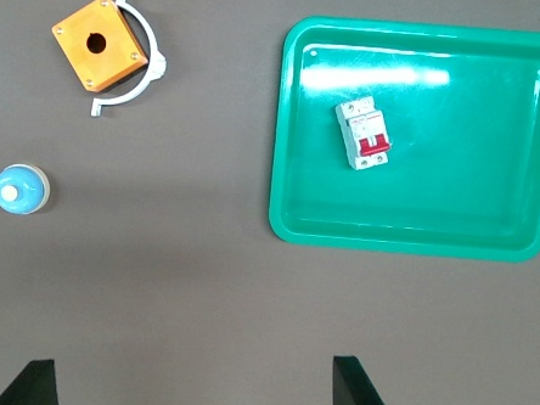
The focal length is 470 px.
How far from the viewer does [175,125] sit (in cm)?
56.5

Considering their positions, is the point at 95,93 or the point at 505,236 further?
the point at 505,236

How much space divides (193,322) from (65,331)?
17.3 centimetres

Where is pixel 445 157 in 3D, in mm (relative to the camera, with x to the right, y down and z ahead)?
(210, -55, 588)

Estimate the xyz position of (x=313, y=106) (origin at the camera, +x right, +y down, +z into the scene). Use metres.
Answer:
(0.050, -0.115, 0.569)

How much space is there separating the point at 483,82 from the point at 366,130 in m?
0.171

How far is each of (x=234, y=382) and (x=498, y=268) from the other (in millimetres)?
368

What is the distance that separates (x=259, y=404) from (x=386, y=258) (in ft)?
0.846

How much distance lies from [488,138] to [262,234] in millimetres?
295

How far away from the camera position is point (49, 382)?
140mm

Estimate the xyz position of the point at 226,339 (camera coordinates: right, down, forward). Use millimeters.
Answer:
(-58, 180, 617)

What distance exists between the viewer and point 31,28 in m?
0.535

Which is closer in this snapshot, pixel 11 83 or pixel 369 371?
pixel 11 83

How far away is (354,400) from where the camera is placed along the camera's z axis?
0.125 metres

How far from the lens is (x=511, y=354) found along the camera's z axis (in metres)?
0.638

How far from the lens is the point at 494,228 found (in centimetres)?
60.6

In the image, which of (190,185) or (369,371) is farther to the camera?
(369,371)

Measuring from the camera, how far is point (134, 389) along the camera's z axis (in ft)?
2.045

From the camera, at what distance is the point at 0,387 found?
24.17 inches

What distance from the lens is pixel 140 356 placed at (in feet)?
2.019

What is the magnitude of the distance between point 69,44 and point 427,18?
405 millimetres
